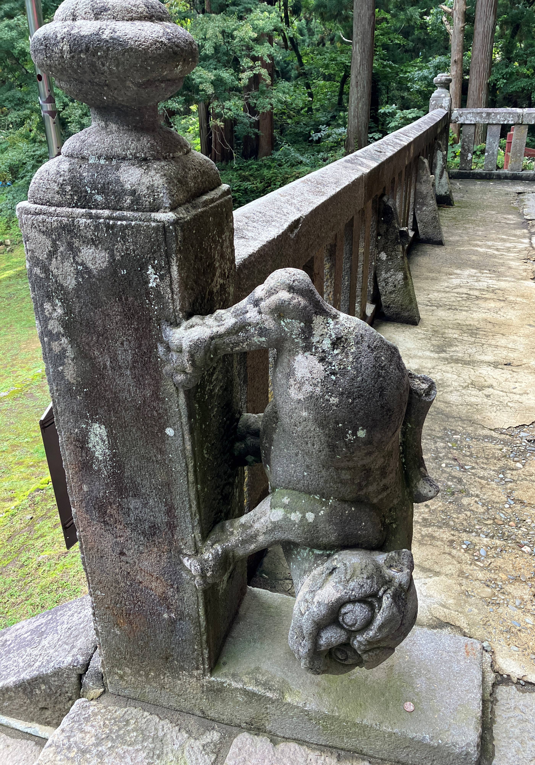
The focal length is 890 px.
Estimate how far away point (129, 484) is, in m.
2.623
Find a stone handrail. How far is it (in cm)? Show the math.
Pixel: (332, 217)
Opposite edges: (235, 295), (446, 127)
Span in pixels = sqrt((446 - 235)^2 + (295 - 127)^2) = 270 px
Real span: about 118.6 cm
Depth = focal length * real span / span in pixels = 890 * 118.6 / 270 = 390.9 cm
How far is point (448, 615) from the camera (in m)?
3.174
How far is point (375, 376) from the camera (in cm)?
243.2
